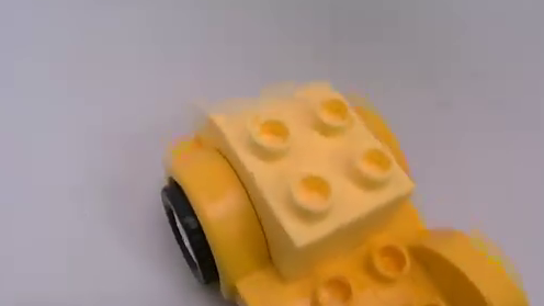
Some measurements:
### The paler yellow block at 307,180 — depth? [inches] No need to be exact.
4

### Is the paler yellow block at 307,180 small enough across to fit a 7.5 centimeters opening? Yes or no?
Yes.

